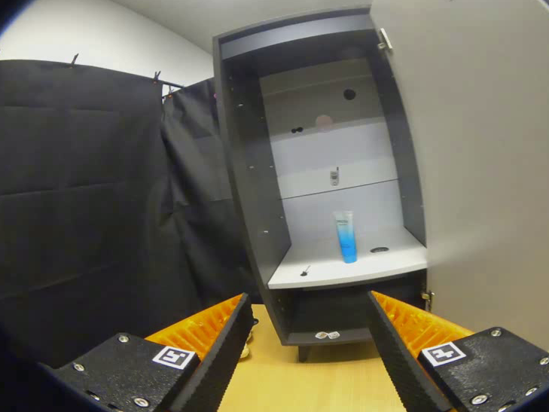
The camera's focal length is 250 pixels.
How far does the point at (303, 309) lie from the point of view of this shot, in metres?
0.642 m
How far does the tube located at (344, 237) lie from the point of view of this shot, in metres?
0.527 m
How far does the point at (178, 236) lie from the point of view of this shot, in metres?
1.109 m
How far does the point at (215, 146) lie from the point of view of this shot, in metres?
1.130 m
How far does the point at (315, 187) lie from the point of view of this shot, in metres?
0.705 m
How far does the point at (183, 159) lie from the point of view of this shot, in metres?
1.116 m
